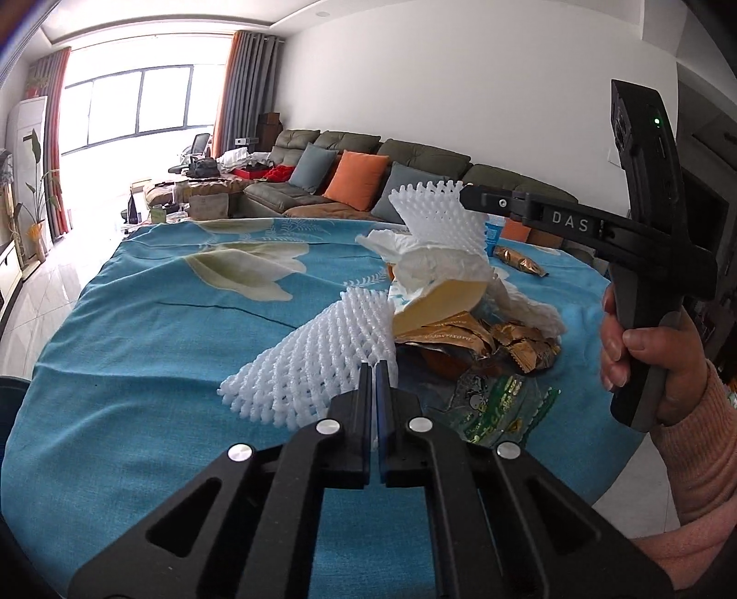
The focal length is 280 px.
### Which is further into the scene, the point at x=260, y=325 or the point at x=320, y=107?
Seen from the camera, of the point at x=260, y=325 and the point at x=320, y=107 the further one is the point at x=320, y=107.

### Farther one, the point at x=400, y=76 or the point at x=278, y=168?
Seen from the camera, of the point at x=400, y=76 and the point at x=278, y=168 the further one is the point at x=278, y=168.

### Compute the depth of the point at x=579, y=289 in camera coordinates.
The z-distance from the camera to the point at x=579, y=289 is 1.5 feet.

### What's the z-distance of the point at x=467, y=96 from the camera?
The point at x=467, y=96 sits 5.1 feet from the camera.

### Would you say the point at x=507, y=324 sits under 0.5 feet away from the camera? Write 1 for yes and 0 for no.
0

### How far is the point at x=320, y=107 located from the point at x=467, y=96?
The direct distance between the point at x=320, y=107 and the point at x=467, y=96 works out to 5.6 feet.

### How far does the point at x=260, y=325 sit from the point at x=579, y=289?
The distance from the point at x=579, y=289 to the point at x=260, y=325 is 1.8 feet.

